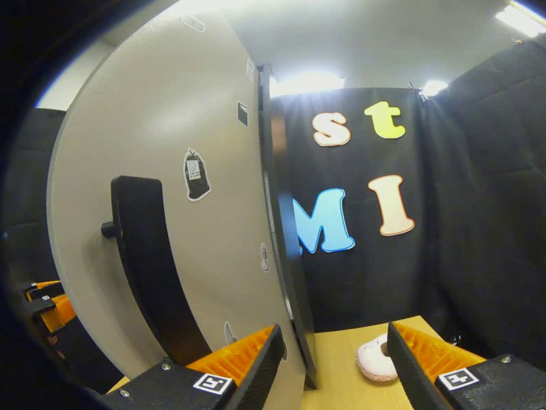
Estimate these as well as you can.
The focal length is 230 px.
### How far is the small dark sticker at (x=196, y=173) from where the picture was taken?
20.8 centimeters

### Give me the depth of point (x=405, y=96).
108.3 centimeters

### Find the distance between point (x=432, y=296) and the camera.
74.1 centimeters

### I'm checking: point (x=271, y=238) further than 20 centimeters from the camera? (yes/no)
yes

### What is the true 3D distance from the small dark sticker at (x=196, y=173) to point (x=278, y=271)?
27.0 centimeters

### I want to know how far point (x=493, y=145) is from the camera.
51.2 centimeters

